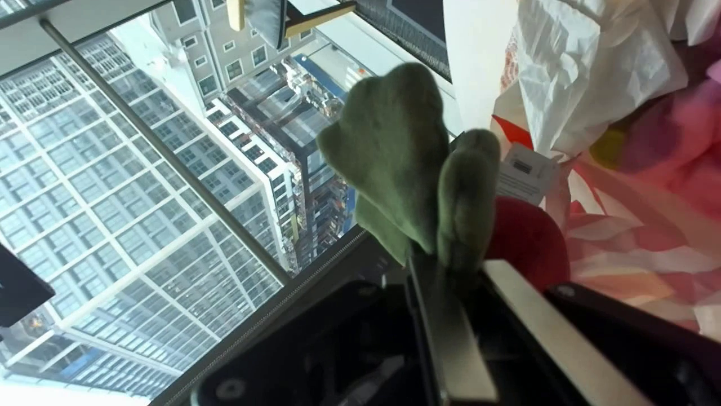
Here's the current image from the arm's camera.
Find the depth of the spot at pixel (595, 173). Roughly is fine. Say it as you would aloud.
three hundred eighty-three millimetres
Is the distance from the camera to the spot at pixel (640, 259) smaller than the distance from the camera to the spot at pixel (347, 304)? True or false?
false
Find the depth of the spot at pixel (223, 380). Roughly is fine. Say it as you would aloud.
eighty-one millimetres
Compute the depth of the spot at pixel (355, 253) in camera coordinates. Roughly is fine. Say it as you would aloud.
one thousand one hundred forty-two millimetres
Does the spot at pixel (623, 113) or the spot at pixel (320, 292) sit farther from the camera?
the spot at pixel (320, 292)
How far would I have to move to get from the spot at pixel (223, 380) to the spot at pixel (595, 173) in a straight line? Roughly is fine. Say it as you would aloud.
three hundred ninety-three millimetres
Based on this photo, what's the distance between the spot at pixel (640, 259) and the spot at pixel (347, 304)? Roughly is fine. Say it as you would aloud.
two hundred forty-two millimetres
